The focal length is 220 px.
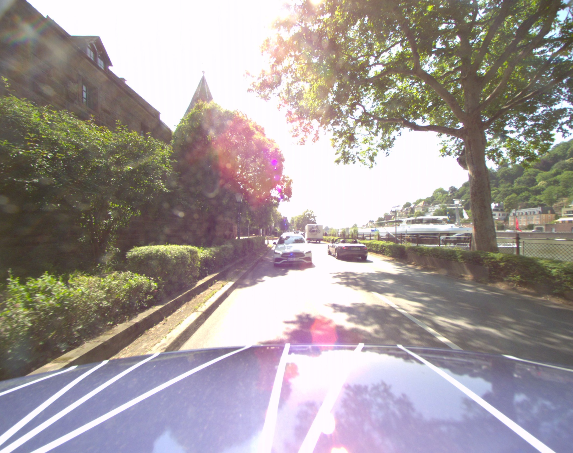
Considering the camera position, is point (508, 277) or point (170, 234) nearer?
point (508, 277)

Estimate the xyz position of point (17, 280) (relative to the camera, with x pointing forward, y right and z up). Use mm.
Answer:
(5748, -7113, -1428)

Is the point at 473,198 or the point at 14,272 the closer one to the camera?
the point at 14,272

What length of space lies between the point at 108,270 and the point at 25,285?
7.04 ft

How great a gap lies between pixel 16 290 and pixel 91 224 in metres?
3.07

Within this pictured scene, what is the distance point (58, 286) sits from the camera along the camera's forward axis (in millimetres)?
5832

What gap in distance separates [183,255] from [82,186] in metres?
3.86

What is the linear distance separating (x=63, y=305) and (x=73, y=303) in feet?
0.55

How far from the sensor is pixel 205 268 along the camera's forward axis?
259 inches

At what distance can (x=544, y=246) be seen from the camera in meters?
8.71

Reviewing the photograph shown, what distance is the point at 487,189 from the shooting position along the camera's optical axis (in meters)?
8.61

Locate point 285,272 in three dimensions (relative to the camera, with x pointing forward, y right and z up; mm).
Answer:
(8973, -51, -1925)

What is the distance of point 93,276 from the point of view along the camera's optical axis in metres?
7.39

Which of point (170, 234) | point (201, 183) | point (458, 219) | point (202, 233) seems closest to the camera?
point (201, 183)

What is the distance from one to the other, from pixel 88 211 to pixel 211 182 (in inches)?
243

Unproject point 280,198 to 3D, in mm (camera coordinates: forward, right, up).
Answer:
(19089, -522, 2387)

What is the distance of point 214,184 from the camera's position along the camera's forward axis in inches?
505

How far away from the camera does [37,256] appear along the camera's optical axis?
7.71 m

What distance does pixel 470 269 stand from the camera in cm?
727

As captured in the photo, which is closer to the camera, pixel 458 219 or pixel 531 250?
pixel 531 250

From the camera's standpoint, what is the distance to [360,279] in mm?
7523

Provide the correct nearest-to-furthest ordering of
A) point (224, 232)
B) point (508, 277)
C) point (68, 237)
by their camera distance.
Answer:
1. point (508, 277)
2. point (68, 237)
3. point (224, 232)

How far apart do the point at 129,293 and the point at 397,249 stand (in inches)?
490
